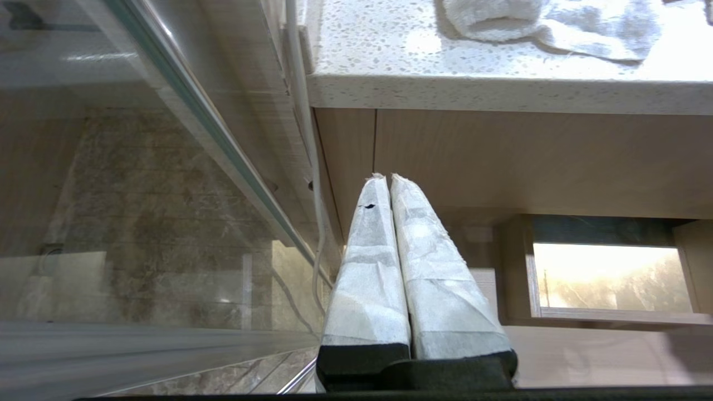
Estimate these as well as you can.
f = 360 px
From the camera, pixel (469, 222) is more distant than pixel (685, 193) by 0.291 m.
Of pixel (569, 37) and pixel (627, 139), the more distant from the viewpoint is pixel (627, 139).
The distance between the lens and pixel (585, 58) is 0.249 m.
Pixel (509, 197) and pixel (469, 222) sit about 0.246 m from each other.
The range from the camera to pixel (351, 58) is 0.253 m.
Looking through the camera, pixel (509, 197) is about 0.507 m away.
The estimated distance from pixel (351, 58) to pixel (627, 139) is 0.278 m.
